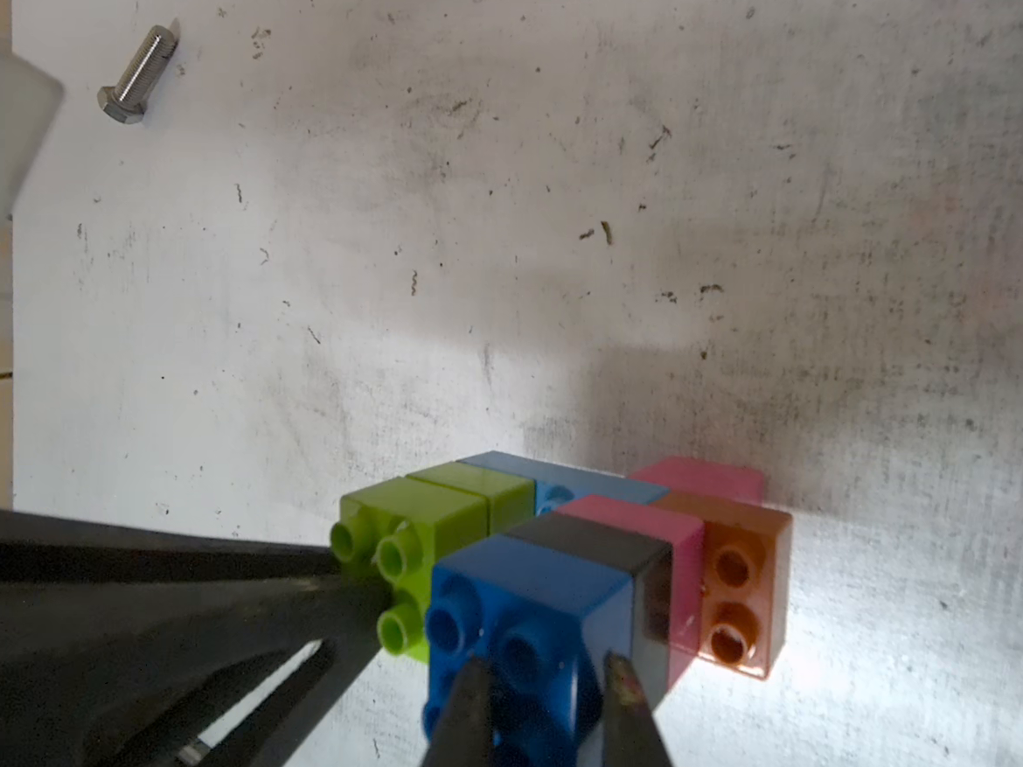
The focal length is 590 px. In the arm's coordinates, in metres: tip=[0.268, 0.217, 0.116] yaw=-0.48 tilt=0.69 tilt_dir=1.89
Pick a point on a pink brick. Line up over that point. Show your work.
Pink brick: pixel (679, 529)
Where the gripper would land: (554, 697)
Error right in the image ≈ 0.006 m
Error up in the image ≈ 0.016 m
Image right, in the arm's axes = (cos(yaw), sin(yaw)) = (cos(-0.48), sin(-0.48)) = (0.887, -0.462)
Image up, in the arm's axes = (-sin(yaw), cos(yaw)) = (0.462, 0.887)
Move = error right × image right + error up × image up = 0.006 × (0.887, -0.462) + 0.016 × (0.462, 0.887) = (0.013, 0.011) m
Goal = tip + move = (0.268, 0.217) + (0.013, 0.011) = (0.281, 0.228) m
Length of the move = √(0.013² + 0.011²) = 0.017 m
Lined up to begin with (within 0.02 m)? 0.017 < 0.02, so yes
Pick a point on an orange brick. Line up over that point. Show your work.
Orange brick: pixel (749, 533)
Where the gripper would land: (554, 697)
Error right in the image ≈ 0.019 m
Error up in the image ≈ 0.014 m
Image right, in the arm's axes = (cos(yaw), sin(yaw)) = (cos(-0.48), sin(-0.48)) = (0.887, -0.462)
Image up, in the arm's axes = (-sin(yaw), cos(yaw)) = (0.462, 0.887)
Move = error right × image right + error up × image up = 0.019 × (0.887, -0.462) + 0.014 × (0.462, 0.887) = (0.023, 0.004) m
Goal = tip + move = (0.268, 0.217) + (0.023, 0.004) = (0.291, 0.221) m
Length of the move = √(0.023² + 0.004²) = 0.023 m
Lined up to begin with (within 0.02 m)? 0.023 ≥ 0.02, so no
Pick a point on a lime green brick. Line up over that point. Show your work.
Lime green brick: pixel (406, 521)
Where the gripper would land: (554, 697)
Error right in the image ≈ -0.061 m
Error up in the image ≈ 0.012 m
Image right, in the arm's axes = (cos(yaw), sin(yaw)) = (cos(-0.48), sin(-0.48)) = (0.887, -0.462)
Image up, in the arm's axes = (-sin(yaw), cos(yaw)) = (0.462, 0.887)
Move = error right × image right + error up × image up = -0.061 × (0.887, -0.462) + 0.012 × (0.462, 0.887) = (-0.049, 0.039) m
Goal = tip + move = (0.268, 0.217) + (-0.049, 0.039) = (0.219, 0.256) m
Length of the move = √((-0.049)² + 0.039²) = 0.063 m
Lined up to begin with (within 0.02 m)? 0.063 ≥ 0.02, so no
